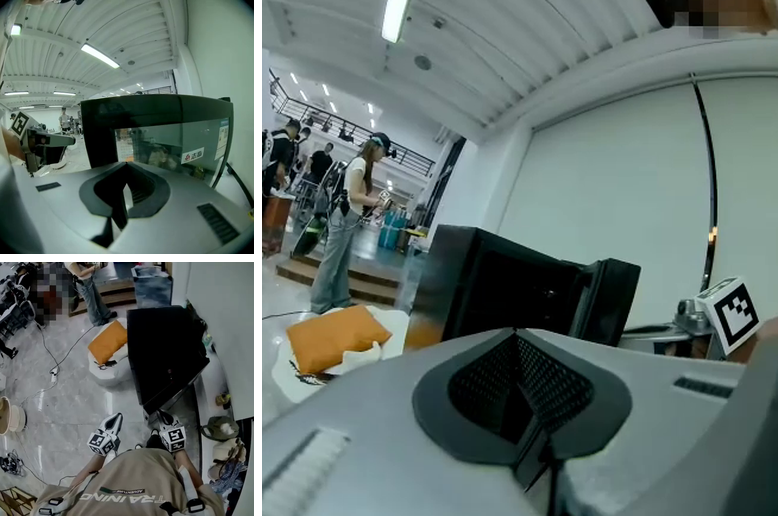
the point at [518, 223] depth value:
66.0 in
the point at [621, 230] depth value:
37.2 in
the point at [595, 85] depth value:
42.7 in
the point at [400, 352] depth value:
29.8 in
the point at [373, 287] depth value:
68.6 in
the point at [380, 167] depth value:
199.8 in
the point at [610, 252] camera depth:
38.4 in
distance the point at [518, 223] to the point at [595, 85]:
57.9 in
